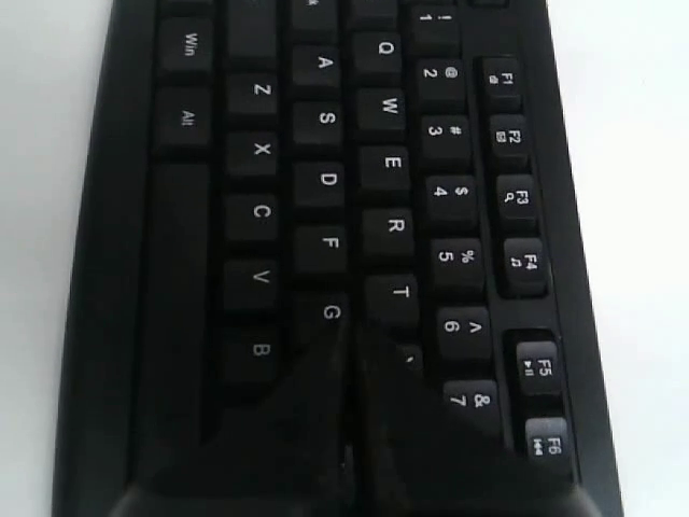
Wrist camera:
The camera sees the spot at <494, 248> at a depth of 150 millimeters.
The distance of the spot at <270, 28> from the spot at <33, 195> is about 88 millimeters.
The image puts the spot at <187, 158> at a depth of 152 millimeters.
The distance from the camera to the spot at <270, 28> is 163 millimeters.
